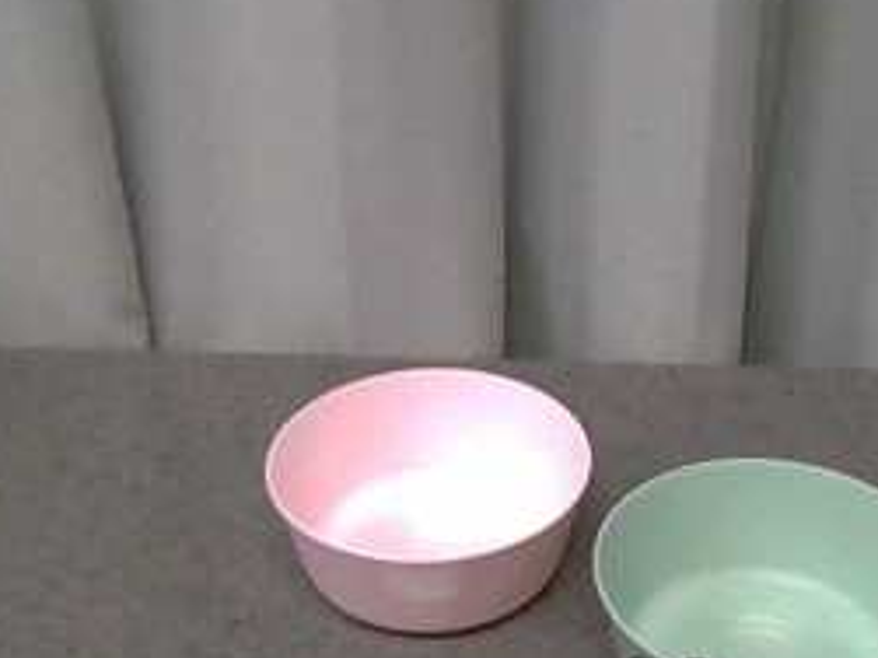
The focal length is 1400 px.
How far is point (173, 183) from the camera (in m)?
0.636
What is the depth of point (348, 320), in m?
0.661
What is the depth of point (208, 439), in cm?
61.0
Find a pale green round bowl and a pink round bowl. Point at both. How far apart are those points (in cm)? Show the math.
Pale green round bowl: pixel (788, 575), depth: about 51.4 cm
Pink round bowl: pixel (425, 488), depth: about 56.7 cm
Offset in the image plane: about 14.0 cm
Depth offset = 56.7 - 51.4 = 5.3 cm
Straight-line distance = sqrt(offset in the image plane^2 + depth offset^2) = sqrt(14.0^2 + 5.3^2) = 15.0 cm
